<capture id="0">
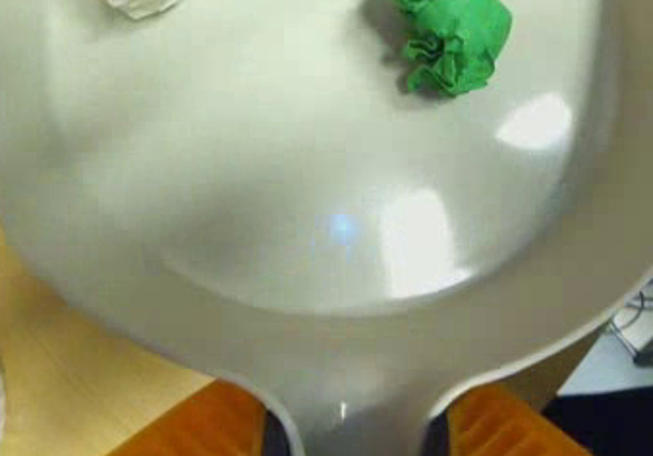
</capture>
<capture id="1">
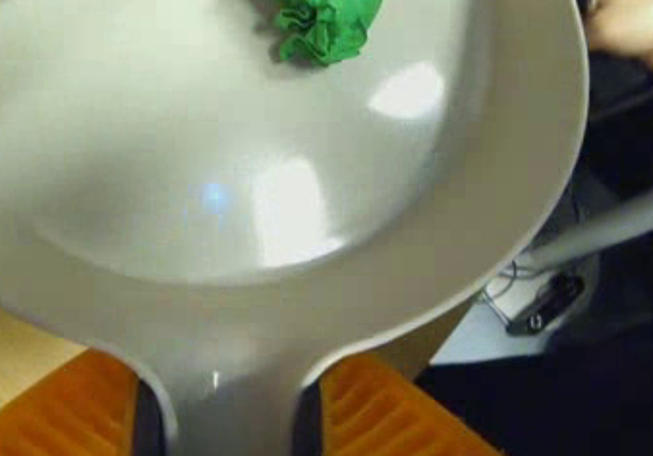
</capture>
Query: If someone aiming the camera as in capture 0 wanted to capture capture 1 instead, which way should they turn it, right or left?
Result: right
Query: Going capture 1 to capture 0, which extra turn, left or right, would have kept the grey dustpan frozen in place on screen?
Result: right
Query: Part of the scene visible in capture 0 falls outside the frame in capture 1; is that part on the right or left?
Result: left
